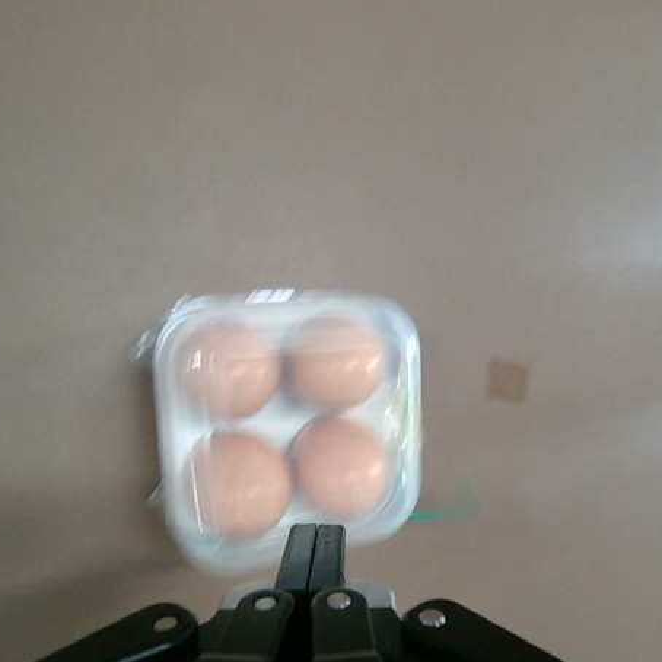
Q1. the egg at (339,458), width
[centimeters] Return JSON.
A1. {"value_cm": 4.0}

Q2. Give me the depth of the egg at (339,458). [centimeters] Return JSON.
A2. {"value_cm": 24.1}

